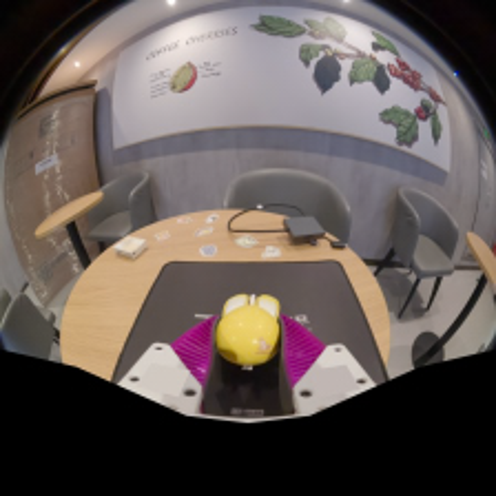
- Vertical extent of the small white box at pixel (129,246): 0.02 metres.
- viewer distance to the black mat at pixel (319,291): 0.26 metres.
